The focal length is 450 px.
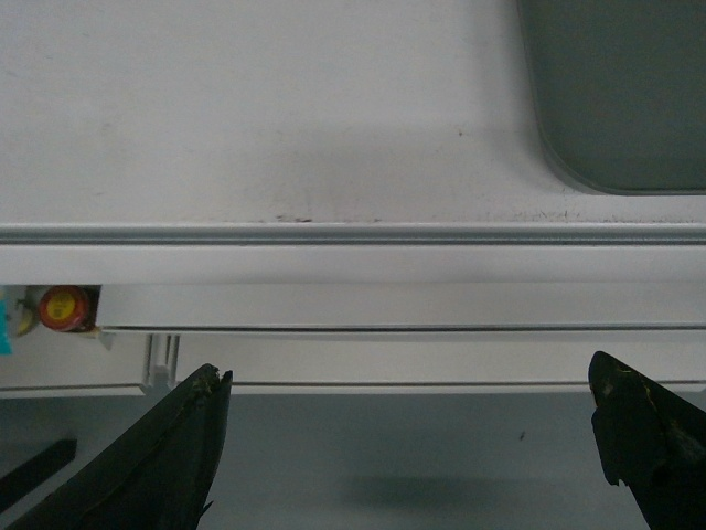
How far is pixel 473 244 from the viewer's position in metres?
0.189

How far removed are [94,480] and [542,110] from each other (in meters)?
0.205

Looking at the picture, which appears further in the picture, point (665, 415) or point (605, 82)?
point (605, 82)

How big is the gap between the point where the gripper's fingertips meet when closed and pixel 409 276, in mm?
110

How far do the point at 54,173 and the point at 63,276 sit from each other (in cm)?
4.7

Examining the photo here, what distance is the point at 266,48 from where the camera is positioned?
0.215 meters

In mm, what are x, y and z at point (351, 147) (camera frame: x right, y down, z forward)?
(-5, -56, 200)

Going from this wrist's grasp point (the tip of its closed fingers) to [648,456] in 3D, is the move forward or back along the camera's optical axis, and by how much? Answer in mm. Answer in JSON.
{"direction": "back", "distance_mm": 19}

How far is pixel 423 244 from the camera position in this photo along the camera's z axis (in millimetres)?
190

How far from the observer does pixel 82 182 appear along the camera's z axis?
0.649 feet

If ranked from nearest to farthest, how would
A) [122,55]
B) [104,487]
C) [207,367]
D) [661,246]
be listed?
[104,487] < [207,367] < [661,246] < [122,55]

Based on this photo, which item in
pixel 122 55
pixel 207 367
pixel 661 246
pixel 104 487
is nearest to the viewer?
pixel 104 487

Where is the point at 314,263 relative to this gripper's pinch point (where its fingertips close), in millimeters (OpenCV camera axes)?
(-29, -27, 97)

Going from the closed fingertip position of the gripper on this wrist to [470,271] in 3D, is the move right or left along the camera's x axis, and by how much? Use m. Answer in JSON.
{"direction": "right", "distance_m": 0.041}

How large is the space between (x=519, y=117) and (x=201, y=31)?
0.159m

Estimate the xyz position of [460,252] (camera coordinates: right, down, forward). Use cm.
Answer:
(4.2, -0.9, 19.1)

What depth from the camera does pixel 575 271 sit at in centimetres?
20.1

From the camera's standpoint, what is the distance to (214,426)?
0.314 ft

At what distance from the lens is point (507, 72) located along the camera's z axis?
20.8 centimetres

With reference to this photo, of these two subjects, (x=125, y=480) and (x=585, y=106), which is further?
(x=585, y=106)

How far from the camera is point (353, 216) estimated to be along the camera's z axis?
0.623 ft

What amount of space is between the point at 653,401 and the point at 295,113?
17.9cm

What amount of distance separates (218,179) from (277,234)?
0.036 meters

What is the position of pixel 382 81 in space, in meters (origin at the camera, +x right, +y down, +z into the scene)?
(0.010, -0.090, 0.208)

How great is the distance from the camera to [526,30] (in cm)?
21.1

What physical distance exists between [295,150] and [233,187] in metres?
0.032
